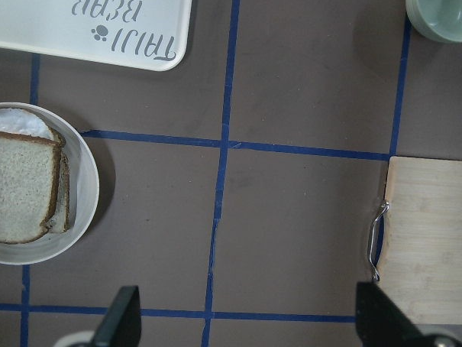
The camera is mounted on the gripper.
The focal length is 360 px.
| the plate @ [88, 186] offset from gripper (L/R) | Left 17.8 centimetres. |
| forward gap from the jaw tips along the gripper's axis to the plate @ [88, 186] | 28.9 centimetres. |
